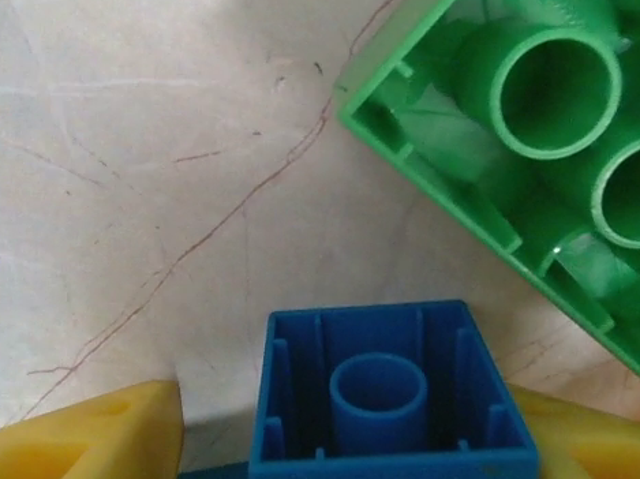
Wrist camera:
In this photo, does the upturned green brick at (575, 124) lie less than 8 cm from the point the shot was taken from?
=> Yep
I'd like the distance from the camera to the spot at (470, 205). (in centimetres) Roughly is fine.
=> 6 cm
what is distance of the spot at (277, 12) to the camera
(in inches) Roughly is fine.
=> 3 in
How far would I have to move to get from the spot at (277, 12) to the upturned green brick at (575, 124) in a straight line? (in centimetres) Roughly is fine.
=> 4 cm
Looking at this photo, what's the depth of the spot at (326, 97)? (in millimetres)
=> 73 mm
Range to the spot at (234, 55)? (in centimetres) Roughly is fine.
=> 7 cm
